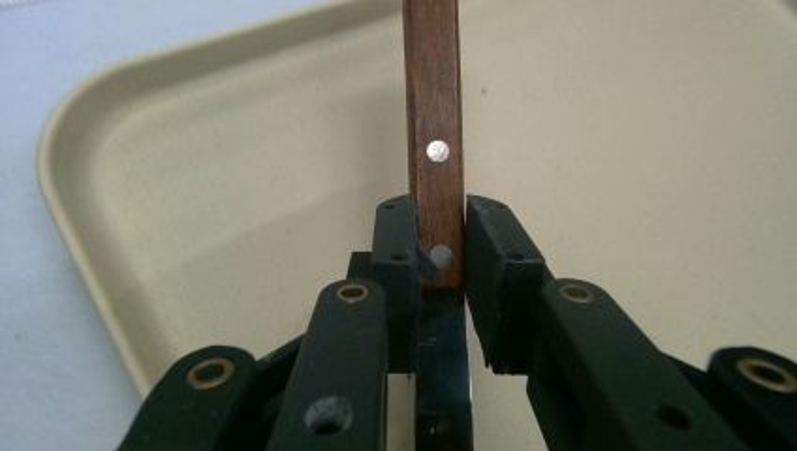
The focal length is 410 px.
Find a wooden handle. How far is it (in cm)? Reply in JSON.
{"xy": [438, 89], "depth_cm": 10.2}
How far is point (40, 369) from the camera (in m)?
0.102
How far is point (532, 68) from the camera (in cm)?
17.7
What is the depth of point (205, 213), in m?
0.123
